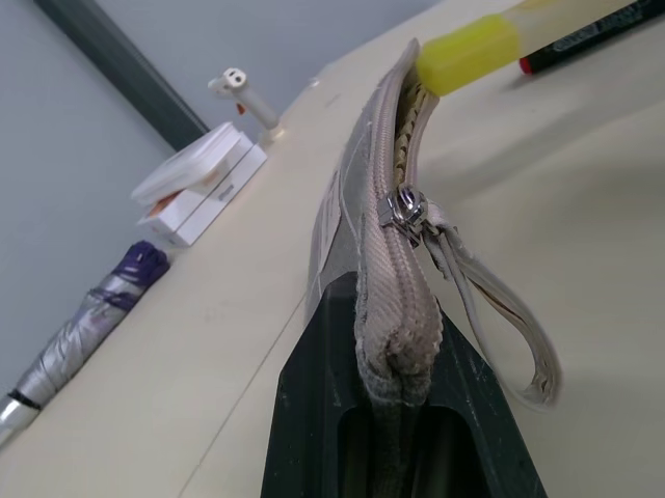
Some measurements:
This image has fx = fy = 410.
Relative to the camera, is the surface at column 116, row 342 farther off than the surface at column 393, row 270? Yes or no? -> Yes
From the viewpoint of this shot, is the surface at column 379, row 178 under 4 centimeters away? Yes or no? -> No
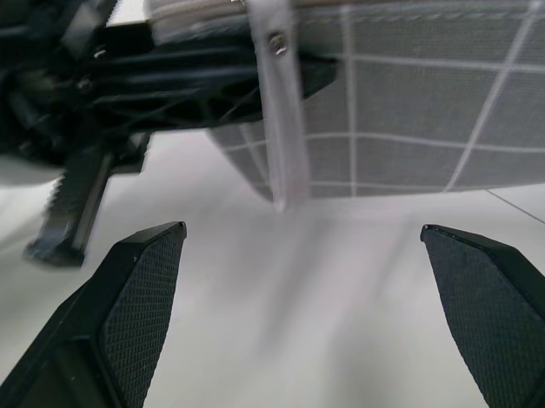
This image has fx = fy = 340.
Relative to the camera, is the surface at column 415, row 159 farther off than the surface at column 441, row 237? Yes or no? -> Yes
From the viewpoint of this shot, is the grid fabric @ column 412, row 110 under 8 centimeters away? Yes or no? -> No
